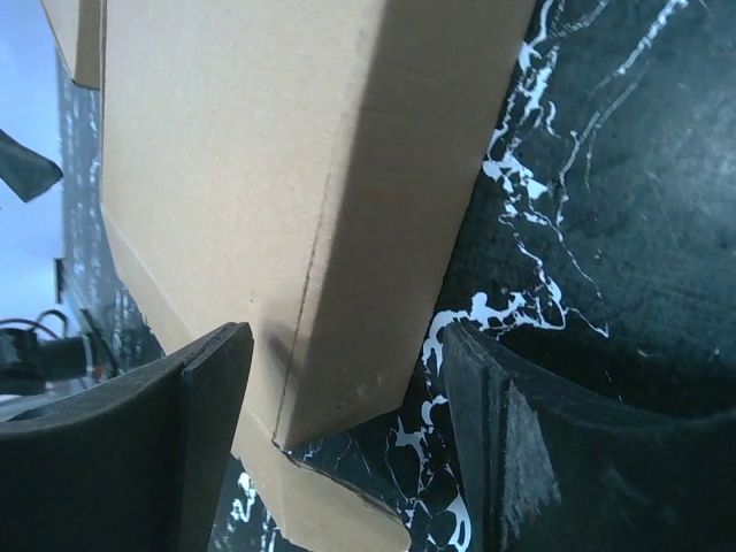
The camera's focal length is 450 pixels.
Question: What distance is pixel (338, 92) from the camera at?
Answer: 11.8 cm.

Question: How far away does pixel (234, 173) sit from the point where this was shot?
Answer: 16.4 cm.

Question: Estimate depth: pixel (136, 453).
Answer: 7.4 cm.

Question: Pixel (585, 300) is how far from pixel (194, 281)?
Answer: 15.7 cm.

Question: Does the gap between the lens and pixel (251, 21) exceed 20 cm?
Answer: Nope.

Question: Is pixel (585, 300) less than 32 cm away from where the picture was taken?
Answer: Yep.

